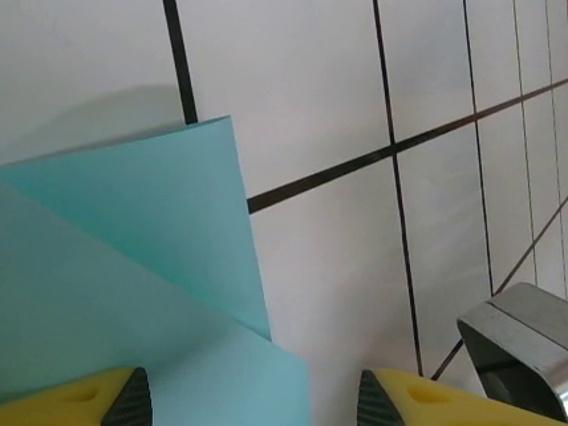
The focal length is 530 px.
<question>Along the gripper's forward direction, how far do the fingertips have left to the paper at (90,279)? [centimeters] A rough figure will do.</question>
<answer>1 centimeter.</answer>
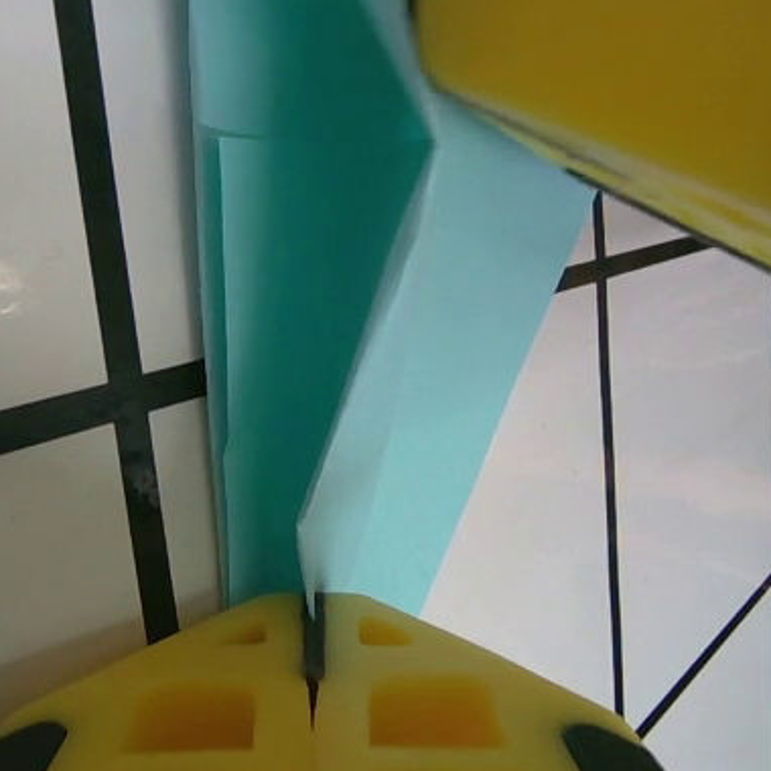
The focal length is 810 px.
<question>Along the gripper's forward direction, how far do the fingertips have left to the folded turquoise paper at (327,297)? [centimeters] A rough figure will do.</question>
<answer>2 centimeters.</answer>
